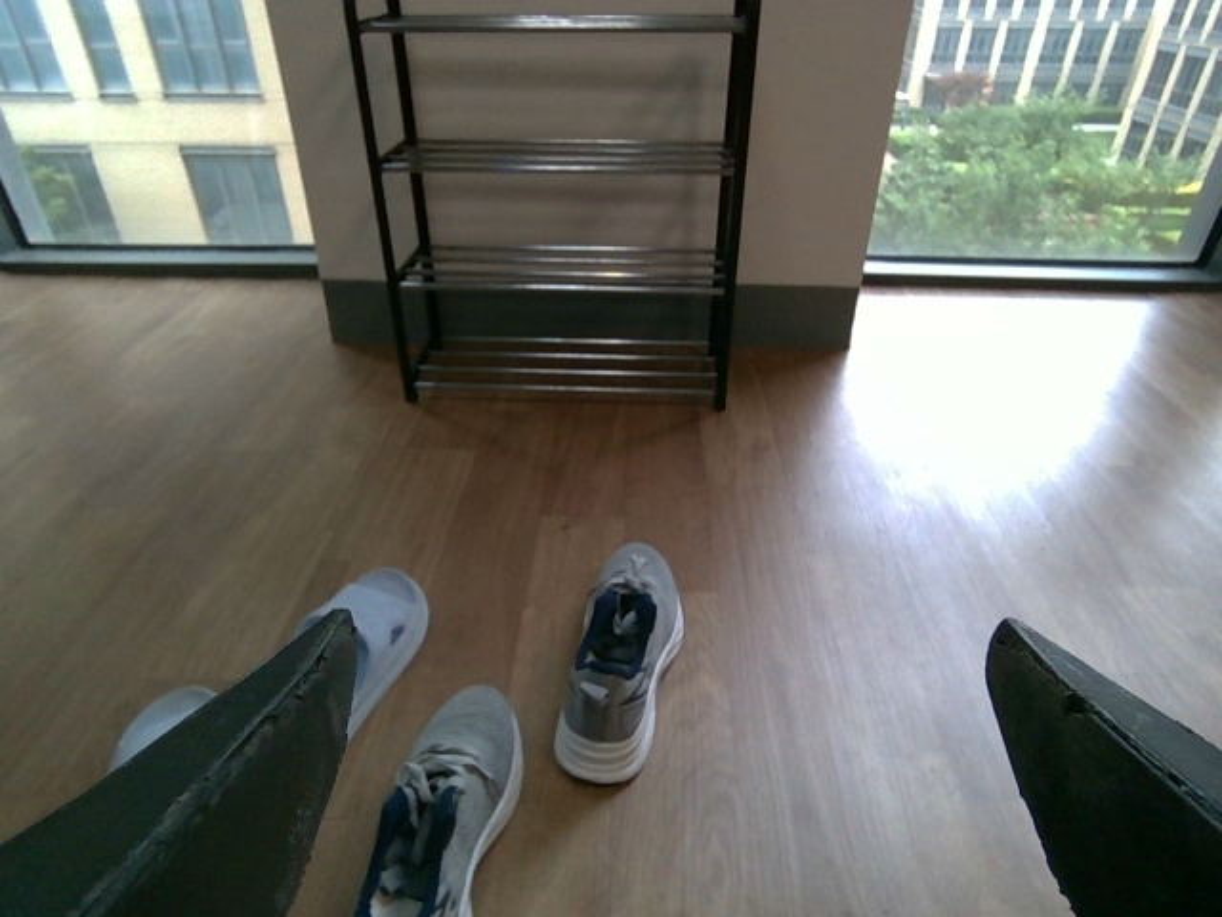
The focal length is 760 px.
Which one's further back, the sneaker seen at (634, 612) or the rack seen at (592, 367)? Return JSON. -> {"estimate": "rack"}
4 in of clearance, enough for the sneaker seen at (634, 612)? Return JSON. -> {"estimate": true}
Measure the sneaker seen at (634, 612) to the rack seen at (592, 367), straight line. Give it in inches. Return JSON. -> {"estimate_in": 26.8}
